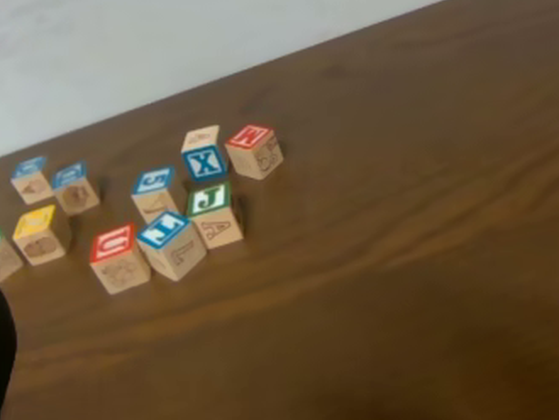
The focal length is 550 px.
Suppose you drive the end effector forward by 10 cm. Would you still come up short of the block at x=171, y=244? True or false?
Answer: True.
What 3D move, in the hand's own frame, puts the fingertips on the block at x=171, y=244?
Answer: 7.2 cm left, 14.0 cm down, 22.0 cm forward.
